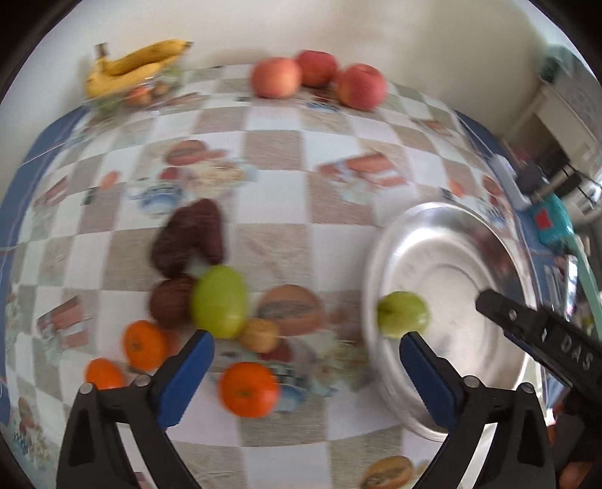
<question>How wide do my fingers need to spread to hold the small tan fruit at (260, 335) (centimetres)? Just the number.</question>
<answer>2.5</answer>
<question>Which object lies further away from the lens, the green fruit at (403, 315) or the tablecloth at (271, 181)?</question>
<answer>tablecloth</answer>
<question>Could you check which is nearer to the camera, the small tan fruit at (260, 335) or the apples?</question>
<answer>small tan fruit</answer>
